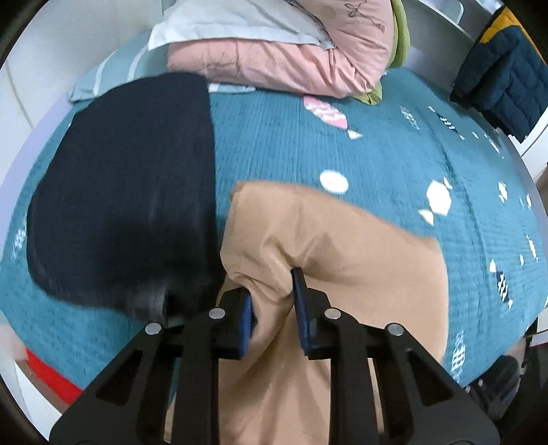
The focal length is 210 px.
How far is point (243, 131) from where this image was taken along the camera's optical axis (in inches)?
12.61

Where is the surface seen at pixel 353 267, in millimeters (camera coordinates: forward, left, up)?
(129, -52, -30)

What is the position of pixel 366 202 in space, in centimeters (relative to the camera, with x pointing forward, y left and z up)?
(29.0, -13.6, 2.8)

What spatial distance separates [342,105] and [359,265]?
0.394m

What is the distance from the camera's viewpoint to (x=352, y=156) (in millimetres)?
327

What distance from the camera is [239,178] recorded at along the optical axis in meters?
0.281

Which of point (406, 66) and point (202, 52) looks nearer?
point (202, 52)

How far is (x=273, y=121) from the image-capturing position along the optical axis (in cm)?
33.9

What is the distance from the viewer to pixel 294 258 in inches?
4.66

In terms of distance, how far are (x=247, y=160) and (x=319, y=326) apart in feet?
0.867

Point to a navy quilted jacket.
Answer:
(503, 85)

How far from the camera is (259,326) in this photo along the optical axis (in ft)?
0.351

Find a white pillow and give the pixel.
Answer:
(239, 20)

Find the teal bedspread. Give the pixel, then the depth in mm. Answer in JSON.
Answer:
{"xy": [393, 154], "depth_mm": 350}

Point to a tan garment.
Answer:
(342, 246)

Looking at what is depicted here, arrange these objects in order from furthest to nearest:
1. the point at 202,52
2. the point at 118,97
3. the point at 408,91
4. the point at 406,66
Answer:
the point at 406,66, the point at 408,91, the point at 202,52, the point at 118,97

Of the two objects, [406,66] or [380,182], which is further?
[406,66]

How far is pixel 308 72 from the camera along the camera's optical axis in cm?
32.0

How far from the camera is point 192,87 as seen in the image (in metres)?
0.246

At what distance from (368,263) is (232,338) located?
104 mm
